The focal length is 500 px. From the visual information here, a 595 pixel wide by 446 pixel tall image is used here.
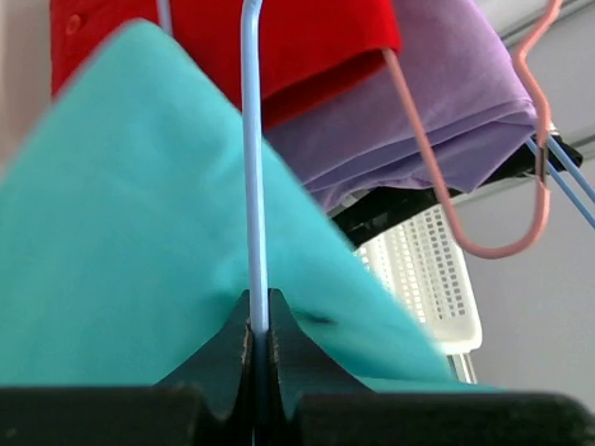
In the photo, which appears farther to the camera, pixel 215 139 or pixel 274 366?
pixel 215 139

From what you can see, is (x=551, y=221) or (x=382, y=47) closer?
(x=382, y=47)

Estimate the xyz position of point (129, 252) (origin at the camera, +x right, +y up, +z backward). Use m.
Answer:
(-0.073, -0.013, -0.211)

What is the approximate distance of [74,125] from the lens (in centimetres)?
23.1

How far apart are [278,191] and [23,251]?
12.8cm

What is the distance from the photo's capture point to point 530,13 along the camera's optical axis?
0.906 m

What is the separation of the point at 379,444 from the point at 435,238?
763mm

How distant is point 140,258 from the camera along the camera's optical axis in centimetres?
20.9

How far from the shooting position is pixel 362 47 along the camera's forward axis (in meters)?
0.232

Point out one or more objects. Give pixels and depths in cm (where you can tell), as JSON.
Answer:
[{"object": "teal cloth", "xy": [110, 249], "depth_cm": 21.3}, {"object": "pink hanger", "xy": [493, 252]}, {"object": "lilac cloth", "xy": [428, 96], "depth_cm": 25.8}]

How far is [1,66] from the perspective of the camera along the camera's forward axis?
0.389m

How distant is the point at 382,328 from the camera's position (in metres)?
0.165

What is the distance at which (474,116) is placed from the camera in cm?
25.1

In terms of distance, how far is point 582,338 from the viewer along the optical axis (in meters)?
0.810

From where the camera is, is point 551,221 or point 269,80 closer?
point 269,80

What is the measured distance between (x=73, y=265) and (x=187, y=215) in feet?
0.193

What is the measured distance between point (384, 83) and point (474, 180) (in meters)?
0.077

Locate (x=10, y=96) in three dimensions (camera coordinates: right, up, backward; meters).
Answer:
(-0.230, 0.102, -0.387)
